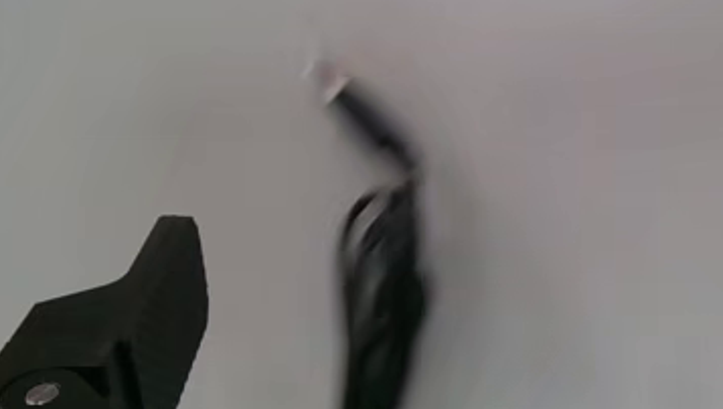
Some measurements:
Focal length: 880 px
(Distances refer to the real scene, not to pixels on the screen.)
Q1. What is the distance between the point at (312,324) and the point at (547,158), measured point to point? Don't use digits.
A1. Eight centimetres

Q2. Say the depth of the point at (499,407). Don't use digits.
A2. Twenty-five centimetres

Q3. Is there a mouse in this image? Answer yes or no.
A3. No

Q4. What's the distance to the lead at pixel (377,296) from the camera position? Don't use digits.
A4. Twenty-five centimetres

